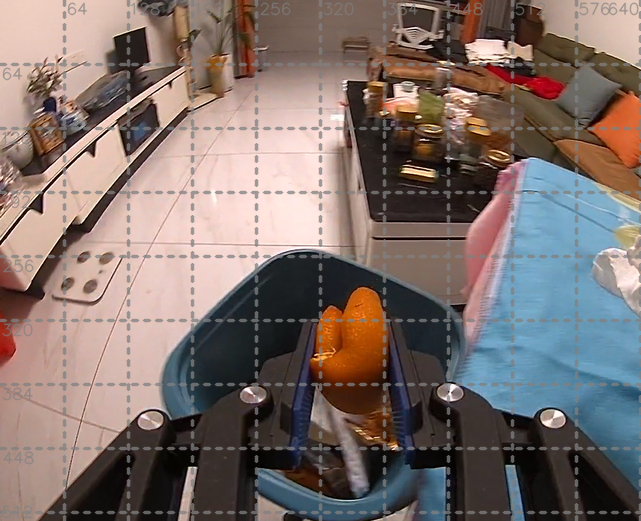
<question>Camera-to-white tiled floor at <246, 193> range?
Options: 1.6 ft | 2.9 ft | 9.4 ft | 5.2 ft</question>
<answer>5.2 ft</answer>
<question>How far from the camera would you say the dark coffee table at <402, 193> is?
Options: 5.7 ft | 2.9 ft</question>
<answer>2.9 ft</answer>
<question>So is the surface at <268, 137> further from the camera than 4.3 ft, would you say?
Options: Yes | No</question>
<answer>Yes</answer>
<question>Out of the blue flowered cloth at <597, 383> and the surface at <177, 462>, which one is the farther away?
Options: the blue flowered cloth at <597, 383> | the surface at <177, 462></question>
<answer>the blue flowered cloth at <597, 383></answer>
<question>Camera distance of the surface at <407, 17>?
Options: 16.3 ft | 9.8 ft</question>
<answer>9.8 ft</answer>
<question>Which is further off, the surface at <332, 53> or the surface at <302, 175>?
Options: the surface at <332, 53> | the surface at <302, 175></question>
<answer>the surface at <332, 53></answer>
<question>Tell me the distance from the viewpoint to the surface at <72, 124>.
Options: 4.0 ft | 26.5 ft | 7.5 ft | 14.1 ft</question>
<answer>4.0 ft</answer>
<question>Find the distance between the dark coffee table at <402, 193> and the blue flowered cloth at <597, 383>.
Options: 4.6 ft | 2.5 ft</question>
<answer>2.5 ft</answer>
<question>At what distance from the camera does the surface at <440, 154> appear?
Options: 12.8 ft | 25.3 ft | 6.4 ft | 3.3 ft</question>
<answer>3.3 ft</answer>
